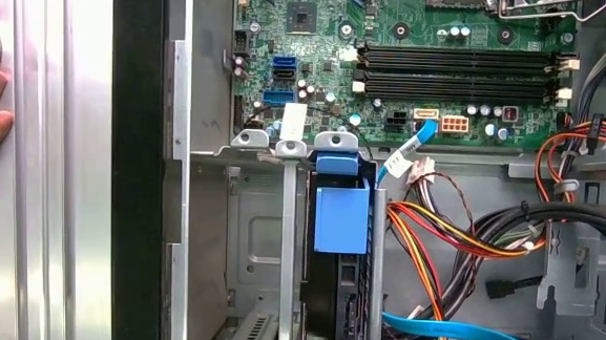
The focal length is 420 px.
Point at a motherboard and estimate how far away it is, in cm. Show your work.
Location: (391, 40)
Opposite edges: (233, 49), (573, 49)
Apparent span = 573 − 233 = 340 px
True span ≈ 24.4 cm
Distance = focal length × true span / apparent span = 420 × 24.4 / 340 = 30.1 cm
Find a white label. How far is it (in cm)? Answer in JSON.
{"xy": [295, 110], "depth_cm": 24.7}
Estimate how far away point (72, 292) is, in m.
0.336
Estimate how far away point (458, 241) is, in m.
0.245
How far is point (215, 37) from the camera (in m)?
0.265
